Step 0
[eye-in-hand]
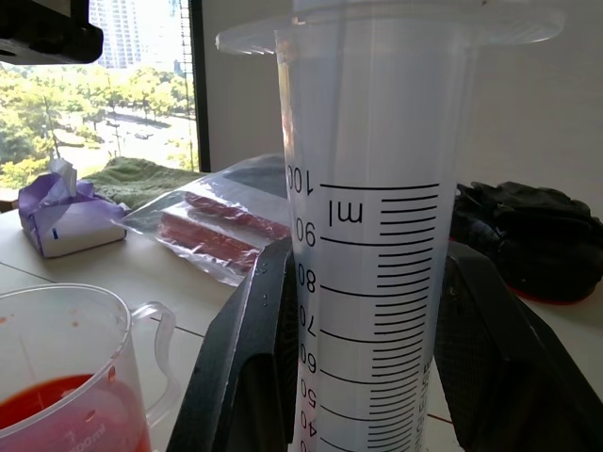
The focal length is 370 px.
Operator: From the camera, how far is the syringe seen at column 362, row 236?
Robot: 6.6 cm
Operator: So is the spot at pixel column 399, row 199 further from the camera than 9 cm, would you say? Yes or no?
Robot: no
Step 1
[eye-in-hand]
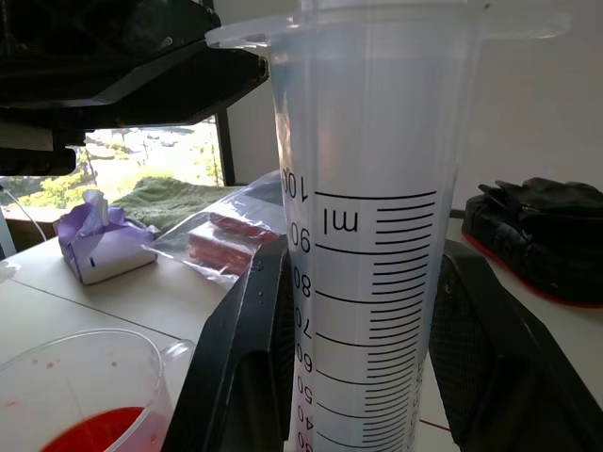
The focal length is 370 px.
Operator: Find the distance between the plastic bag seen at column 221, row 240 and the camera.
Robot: 44.9 cm
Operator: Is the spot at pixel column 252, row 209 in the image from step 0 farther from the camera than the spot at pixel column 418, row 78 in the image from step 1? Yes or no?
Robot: yes
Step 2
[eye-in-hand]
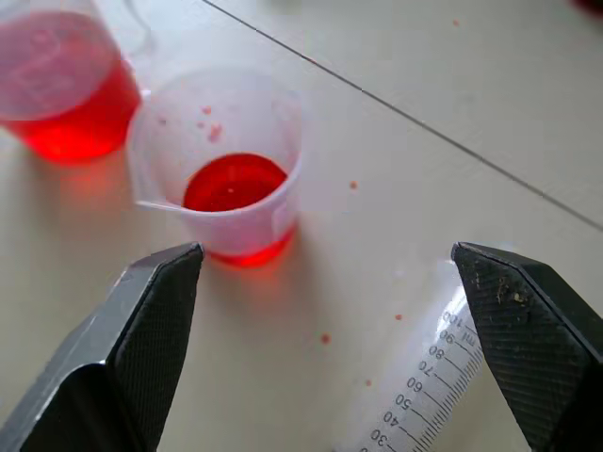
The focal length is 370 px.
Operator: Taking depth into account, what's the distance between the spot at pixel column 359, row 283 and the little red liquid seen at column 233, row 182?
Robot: 9.6 cm
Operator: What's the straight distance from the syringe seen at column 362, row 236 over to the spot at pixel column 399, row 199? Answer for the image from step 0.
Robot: 0.9 cm
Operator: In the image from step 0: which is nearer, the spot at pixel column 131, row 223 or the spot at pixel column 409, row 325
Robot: the spot at pixel column 409, row 325
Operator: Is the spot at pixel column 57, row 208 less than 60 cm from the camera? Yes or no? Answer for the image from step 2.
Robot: yes
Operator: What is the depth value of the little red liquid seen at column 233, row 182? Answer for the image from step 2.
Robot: 21.8 cm
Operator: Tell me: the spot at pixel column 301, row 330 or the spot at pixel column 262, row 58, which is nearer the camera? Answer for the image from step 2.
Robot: the spot at pixel column 301, row 330
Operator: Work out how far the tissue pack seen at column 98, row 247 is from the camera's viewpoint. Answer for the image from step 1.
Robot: 44.9 cm
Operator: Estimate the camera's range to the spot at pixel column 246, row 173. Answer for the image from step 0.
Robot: 52.0 cm
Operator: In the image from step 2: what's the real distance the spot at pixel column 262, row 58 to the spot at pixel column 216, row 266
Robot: 16.6 cm
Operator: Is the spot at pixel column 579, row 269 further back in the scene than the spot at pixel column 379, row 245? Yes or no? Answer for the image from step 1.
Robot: yes
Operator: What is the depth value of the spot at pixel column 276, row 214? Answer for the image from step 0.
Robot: 42.8 cm
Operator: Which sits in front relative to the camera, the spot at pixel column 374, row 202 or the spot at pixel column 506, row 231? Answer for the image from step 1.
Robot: the spot at pixel column 374, row 202
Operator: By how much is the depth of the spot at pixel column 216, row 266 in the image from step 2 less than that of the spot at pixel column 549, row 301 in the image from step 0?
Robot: 14.8 cm
